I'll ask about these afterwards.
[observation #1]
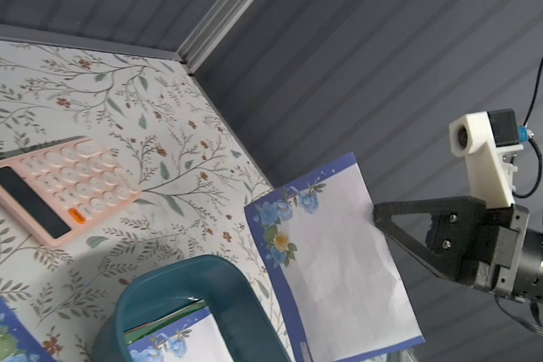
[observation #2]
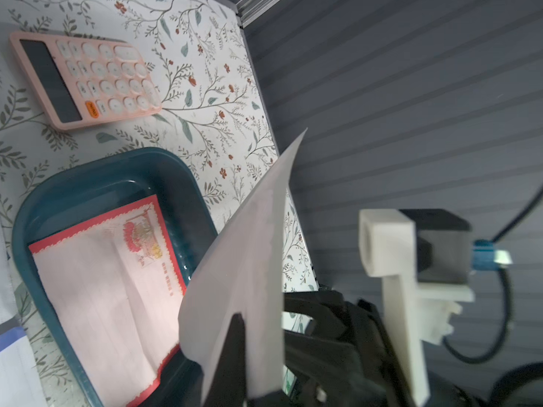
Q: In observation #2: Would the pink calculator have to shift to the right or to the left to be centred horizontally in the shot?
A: right
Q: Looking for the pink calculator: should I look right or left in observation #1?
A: left
